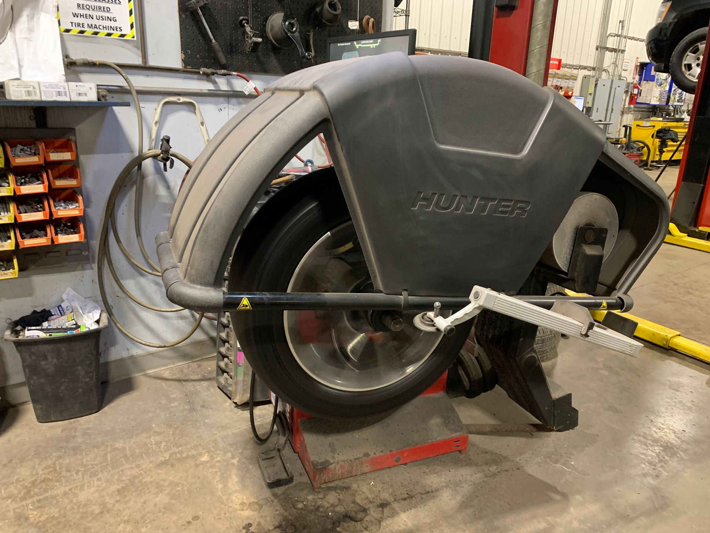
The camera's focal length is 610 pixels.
For my lab report, what is the width of the black trash can? I'd say 0.34 m.
I need the width of the coiled air hose at [136, 223]. Around 0.45 m, I'd say.
Report the longest visible dimension of the coiled air hose at [136, 223]. It's about 1.17 m long.
How far off is the computer monitor from whoever took this picture? 2.67 m.
